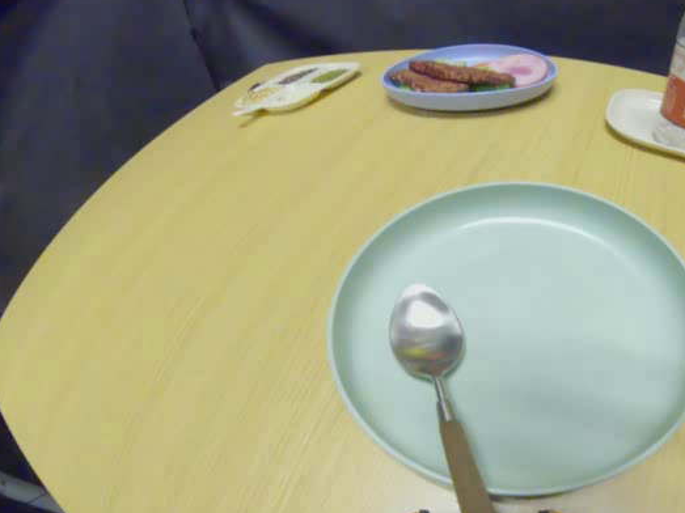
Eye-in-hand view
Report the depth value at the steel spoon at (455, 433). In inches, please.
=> 6.5 in
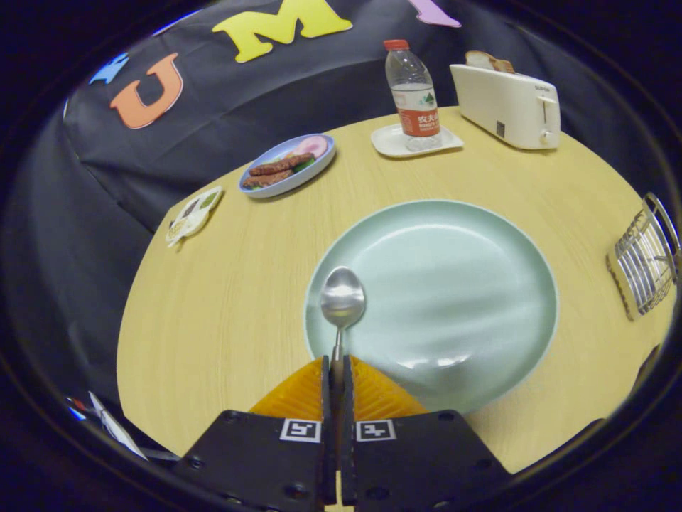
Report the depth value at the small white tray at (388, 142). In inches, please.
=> 14.5 in
